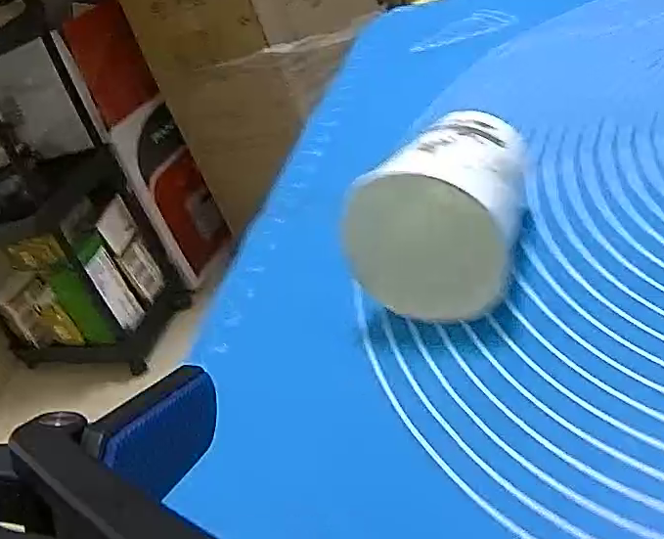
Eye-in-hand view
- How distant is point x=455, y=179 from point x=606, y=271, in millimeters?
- 76 millimetres
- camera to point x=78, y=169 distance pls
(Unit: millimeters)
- 1072 millimetres
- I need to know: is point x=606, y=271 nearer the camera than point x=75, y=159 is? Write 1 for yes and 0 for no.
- 1
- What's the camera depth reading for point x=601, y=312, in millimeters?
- 261 millimetres
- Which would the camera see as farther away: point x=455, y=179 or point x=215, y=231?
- Point x=215, y=231
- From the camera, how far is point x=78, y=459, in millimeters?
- 89 millimetres
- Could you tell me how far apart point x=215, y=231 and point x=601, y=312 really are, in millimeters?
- 1083 millimetres
